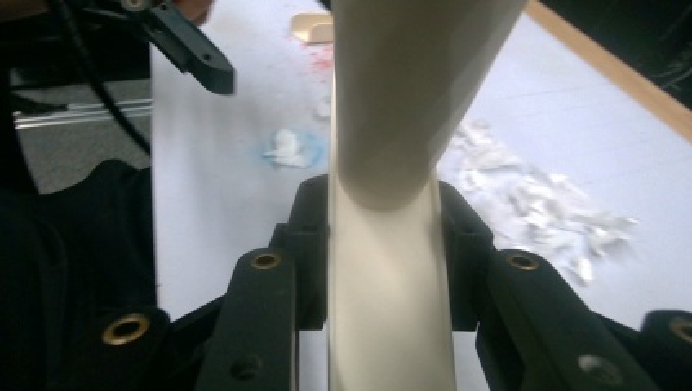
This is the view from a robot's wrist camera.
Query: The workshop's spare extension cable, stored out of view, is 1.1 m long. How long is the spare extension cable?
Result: 1.1 m
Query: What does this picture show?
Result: A black gripper holds a smooth cream-coloured object above a white table with crumpled white scraps and coloured stains on it.
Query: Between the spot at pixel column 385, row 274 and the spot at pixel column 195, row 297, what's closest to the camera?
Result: The spot at pixel column 385, row 274.
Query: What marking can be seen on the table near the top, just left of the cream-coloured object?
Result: There are reddish smudges on the surface.
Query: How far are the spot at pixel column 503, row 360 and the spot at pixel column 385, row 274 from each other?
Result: 2.9 centimeters.
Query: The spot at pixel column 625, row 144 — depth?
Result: 34.5 centimeters.
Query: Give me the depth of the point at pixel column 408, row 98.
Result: 6.4 centimeters.
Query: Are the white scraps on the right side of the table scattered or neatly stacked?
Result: They are scattered in a loose, messy pile.
